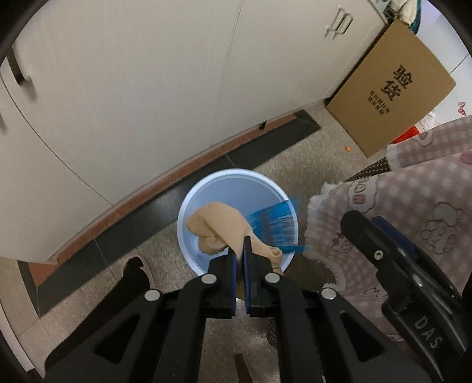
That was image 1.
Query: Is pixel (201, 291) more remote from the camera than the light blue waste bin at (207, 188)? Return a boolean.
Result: false
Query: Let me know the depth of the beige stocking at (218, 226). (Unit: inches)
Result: about 4.5 inches
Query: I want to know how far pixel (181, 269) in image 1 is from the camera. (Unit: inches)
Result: about 21.2 inches
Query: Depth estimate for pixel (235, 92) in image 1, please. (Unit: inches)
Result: about 16.4 inches
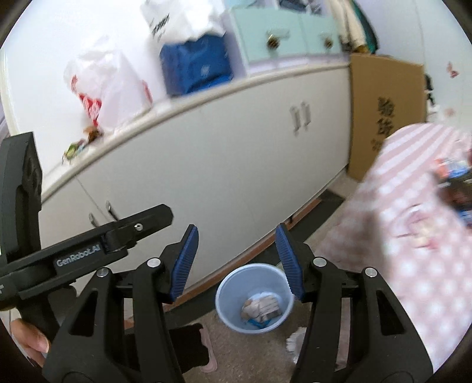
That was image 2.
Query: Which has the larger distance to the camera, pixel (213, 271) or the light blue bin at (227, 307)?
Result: pixel (213, 271)
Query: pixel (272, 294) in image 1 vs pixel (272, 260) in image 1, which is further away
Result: pixel (272, 260) in image 1
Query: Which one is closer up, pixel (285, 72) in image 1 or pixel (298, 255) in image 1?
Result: pixel (285, 72) in image 1
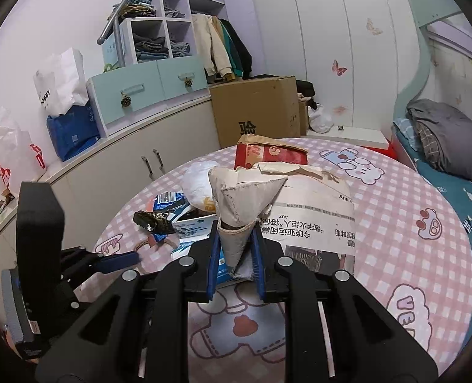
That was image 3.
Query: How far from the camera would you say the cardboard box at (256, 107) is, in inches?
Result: about 36.1 inches
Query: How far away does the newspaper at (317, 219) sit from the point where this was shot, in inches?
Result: about 5.6 inches
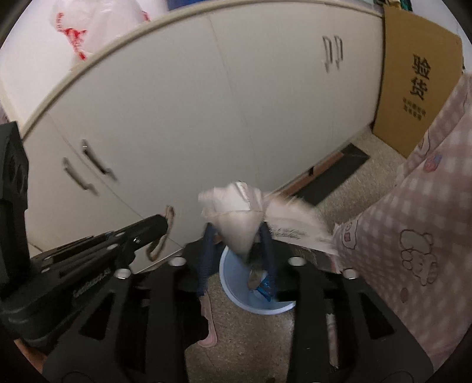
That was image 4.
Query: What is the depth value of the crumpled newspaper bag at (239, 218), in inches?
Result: about 4.5 inches
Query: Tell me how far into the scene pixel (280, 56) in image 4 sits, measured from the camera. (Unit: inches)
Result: about 14.7 inches
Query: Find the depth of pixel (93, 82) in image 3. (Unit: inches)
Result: about 20.5 inches
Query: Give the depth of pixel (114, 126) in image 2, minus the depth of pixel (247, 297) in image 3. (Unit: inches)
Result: 11.9 inches
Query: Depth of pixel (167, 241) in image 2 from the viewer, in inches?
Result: about 22.3 inches
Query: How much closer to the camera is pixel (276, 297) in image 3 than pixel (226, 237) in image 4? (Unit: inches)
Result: 2.1 inches
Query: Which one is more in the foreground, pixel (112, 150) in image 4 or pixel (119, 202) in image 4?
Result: pixel (112, 150) in image 4
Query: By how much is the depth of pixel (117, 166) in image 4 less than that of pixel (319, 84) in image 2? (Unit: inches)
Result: 12.0 inches
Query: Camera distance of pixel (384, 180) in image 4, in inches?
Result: about 27.6 inches
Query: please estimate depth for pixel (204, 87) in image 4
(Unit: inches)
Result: about 13.7 inches
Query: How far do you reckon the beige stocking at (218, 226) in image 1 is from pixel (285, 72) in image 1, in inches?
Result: about 21.6 inches
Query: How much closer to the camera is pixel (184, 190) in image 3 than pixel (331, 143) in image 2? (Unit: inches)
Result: 26.2 inches
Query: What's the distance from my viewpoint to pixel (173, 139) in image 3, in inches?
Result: about 34.5 inches
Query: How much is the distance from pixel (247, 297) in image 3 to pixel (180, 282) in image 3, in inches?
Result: about 4.2 inches
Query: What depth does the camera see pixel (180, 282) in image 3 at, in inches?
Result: about 2.6 inches
